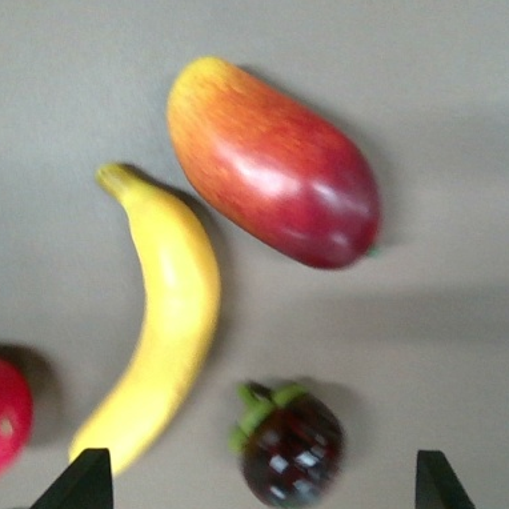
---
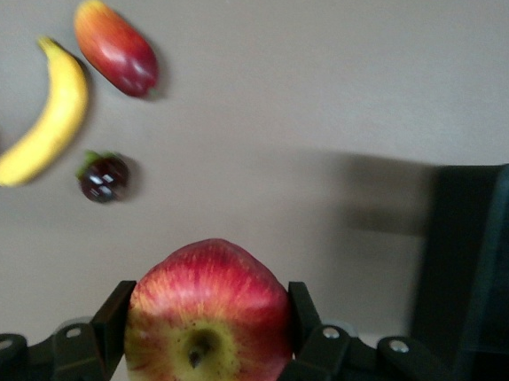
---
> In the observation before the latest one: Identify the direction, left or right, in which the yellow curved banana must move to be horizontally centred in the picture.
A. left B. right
B
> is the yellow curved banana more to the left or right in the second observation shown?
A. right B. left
B
